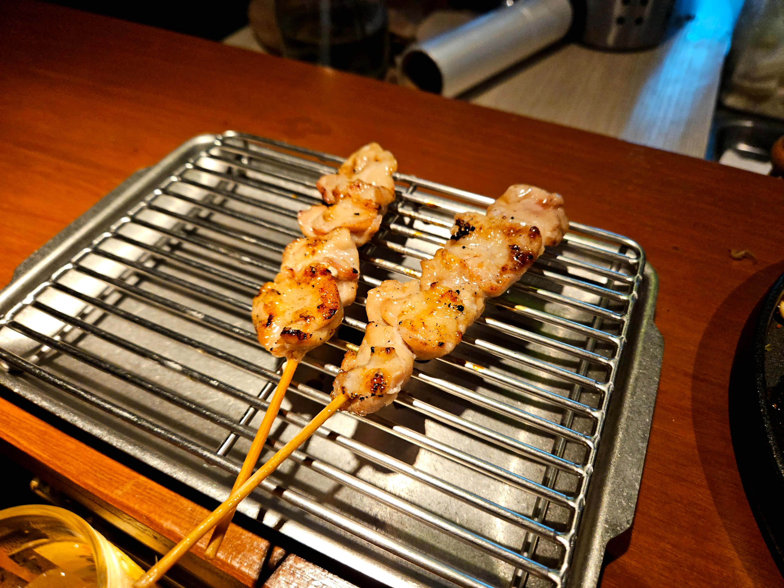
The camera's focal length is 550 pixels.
**Question:** For a two-finger grasp, how wide is the wooden bamboo skewer located at <254, 452>, in mm?
**Answer:** 4

**Question:** How long is the metal grate bar located at <325, 397> in actual size, in mm?
**Answer:** 179

**Question:** Teleop here, how wide is the grilled chicken skewer located at <318, 281> so I can set the jaws, in mm?
**Answer:** 29

**Question:** What does the grilled chicken piece located at <423, 314> measure across, in mm?
**Answer:** 35

**Question:** From this vantage point, how far off is the grilled chicken skewer located at <318, 281>, in mm?
**Answer:** 196

**Question:** So how far away from us is the grilled chicken piece located at <423, 314> in this picture, in mm?
**Answer:** 188

